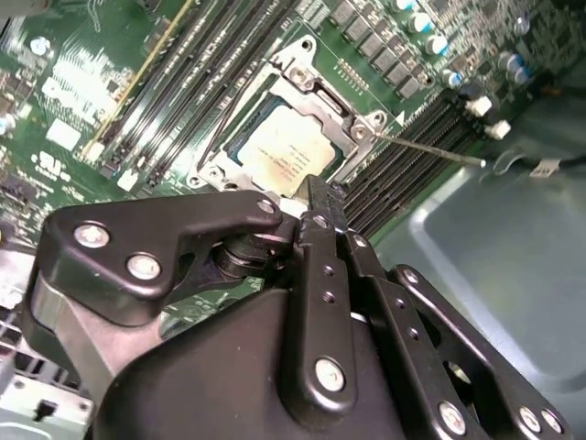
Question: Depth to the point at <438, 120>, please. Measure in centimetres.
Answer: 20.3 cm

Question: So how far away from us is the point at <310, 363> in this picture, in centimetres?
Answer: 6.2 cm

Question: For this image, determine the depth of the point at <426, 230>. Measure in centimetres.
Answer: 22.3 cm

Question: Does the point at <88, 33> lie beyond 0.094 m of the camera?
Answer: Yes

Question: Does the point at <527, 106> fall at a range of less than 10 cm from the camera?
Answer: No

